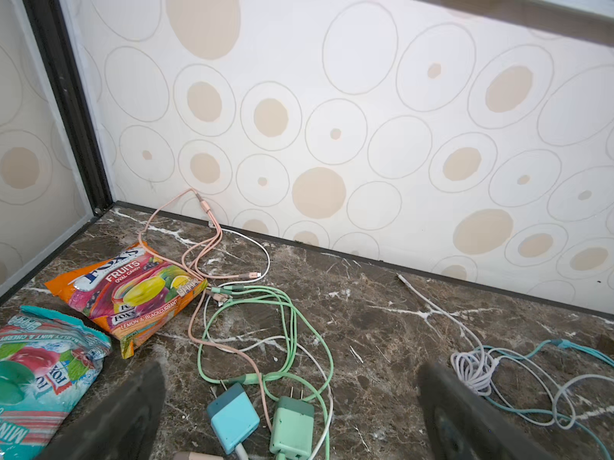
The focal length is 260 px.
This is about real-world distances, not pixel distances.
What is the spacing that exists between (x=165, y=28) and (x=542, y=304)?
2.730ft

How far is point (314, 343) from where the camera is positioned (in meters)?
0.374

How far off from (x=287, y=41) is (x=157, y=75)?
0.212 metres

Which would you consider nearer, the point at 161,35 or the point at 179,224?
the point at 161,35

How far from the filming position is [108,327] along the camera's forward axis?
293mm

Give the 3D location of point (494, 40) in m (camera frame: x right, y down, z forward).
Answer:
(0.248, -0.237, 0.361)

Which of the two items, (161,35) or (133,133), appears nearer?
(161,35)

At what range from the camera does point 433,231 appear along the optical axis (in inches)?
21.41

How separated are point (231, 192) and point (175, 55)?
0.226 m

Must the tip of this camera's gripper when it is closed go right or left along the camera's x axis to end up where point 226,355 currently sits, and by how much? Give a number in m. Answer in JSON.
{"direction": "left", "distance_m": 0.098}

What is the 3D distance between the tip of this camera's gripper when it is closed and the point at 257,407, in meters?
0.254

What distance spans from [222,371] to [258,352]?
0.162 ft

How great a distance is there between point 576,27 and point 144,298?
0.646m

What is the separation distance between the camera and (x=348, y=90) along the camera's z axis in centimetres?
40.2

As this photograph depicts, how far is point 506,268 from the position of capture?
583mm

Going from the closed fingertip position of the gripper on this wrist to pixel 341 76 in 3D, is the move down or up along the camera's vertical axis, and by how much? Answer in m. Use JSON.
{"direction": "up", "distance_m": 0.267}

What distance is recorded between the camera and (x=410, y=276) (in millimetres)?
536

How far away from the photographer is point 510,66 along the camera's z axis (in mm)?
378

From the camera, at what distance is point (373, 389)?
34.7cm

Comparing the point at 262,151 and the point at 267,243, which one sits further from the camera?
the point at 267,243

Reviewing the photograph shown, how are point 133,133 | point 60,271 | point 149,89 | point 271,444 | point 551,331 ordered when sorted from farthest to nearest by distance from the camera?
point 551,331 → point 133,133 → point 149,89 → point 60,271 → point 271,444

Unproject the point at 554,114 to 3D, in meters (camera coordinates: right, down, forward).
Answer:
(0.367, -0.162, 0.411)

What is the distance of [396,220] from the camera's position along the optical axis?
0.532 m

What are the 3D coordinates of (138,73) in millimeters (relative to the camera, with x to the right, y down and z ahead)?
(-269, -234, 393)

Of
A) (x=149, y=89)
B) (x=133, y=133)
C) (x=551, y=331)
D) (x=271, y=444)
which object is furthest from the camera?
(x=551, y=331)

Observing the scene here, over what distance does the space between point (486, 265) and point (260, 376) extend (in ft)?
1.740

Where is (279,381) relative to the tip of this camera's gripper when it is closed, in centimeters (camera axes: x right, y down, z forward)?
(-2.9, 12.9, 23.0)
